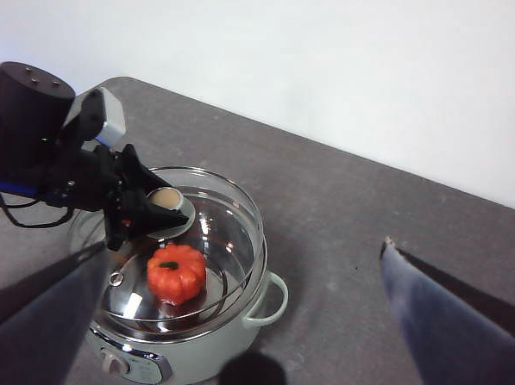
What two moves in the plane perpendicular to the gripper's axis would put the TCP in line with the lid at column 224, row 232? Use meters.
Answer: 0.030 meters left, 0.211 meters down
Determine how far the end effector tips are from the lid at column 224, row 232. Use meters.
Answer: 0.444 meters
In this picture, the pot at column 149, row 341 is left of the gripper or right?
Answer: left
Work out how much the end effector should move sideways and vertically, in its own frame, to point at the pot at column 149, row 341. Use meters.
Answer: 0.100 meters left, 0.236 meters down
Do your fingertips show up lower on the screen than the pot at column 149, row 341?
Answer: no
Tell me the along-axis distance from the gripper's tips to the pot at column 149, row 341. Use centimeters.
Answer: 20.3 centimeters
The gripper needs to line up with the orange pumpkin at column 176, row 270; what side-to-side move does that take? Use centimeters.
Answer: 8.9 centimeters left
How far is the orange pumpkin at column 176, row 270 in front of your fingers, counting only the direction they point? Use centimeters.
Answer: 30.9 centimeters
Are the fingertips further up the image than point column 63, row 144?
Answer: no
